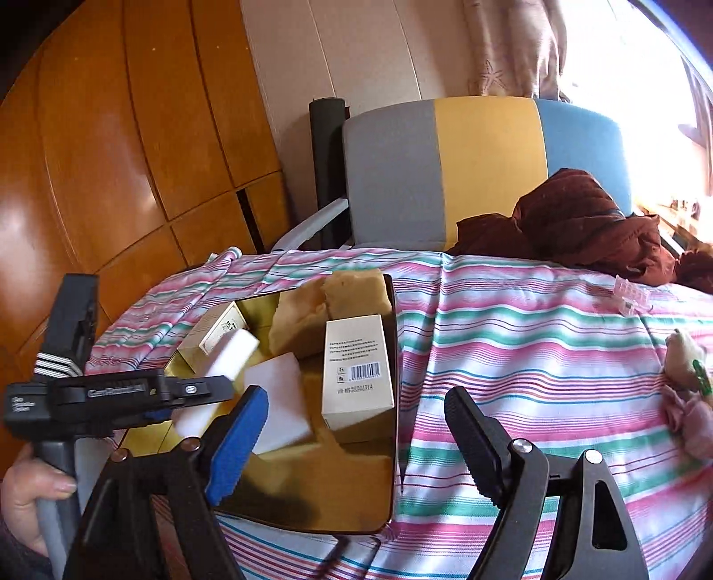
**Question:** Distance from camera to pixel [275, 175] minus distance to pixel [152, 149]: what is it? Measure in cm.
**Answer:** 64.3

**Question:** Distance from camera to pixel [124, 356] minus distance to pixel [514, 341]: what is it? Measure in cm.
**Answer:** 13.4

**Question:** Distance from camera to pixel [170, 280] minus distance to pixel [133, 344]: what is it? Measure in cm.
**Answer:** 25.3

**Question:** Estimate how far pixel [133, 344] lies from pixel [275, 175] in the physical scene. Measure in cm.
**Answer:** 117.1

**Question:** How far do you reckon pixel [514, 341] is from pixel [170, 280]? Measure in cm.
**Answer:** 85.6

**Question:** what's the real distance pixel [469, 519] to pixel [152, 149]
Measure in cm.
**Answer:** 120.4

**Question:** Quick one: depth of pixel [469, 519]? Measure in cm.
**Answer:** 13.6

